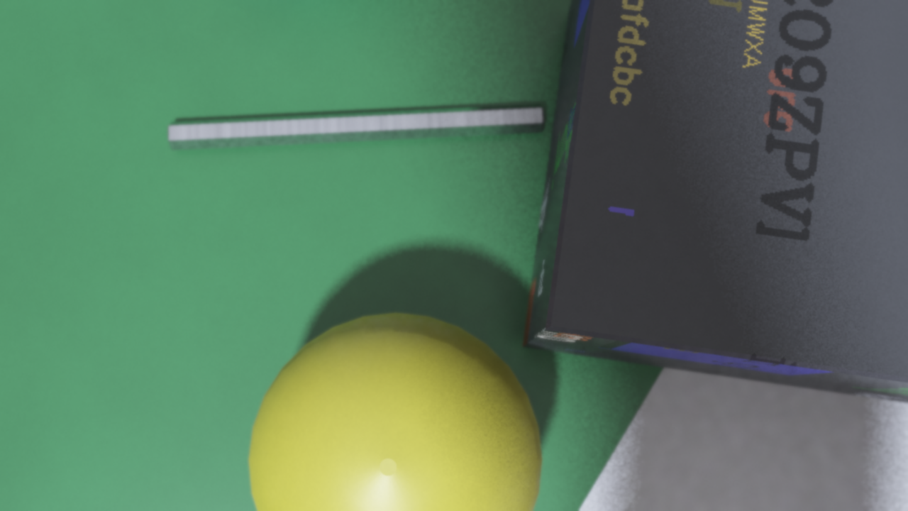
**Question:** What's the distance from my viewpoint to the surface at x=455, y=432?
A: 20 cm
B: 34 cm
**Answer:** A

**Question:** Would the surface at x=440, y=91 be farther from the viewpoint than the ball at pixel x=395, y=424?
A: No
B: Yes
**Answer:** B

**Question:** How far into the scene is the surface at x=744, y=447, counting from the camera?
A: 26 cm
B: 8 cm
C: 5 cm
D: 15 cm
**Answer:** A

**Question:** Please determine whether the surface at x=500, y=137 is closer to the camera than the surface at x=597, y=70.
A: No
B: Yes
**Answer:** A

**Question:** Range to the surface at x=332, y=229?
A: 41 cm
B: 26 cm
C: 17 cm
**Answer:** B

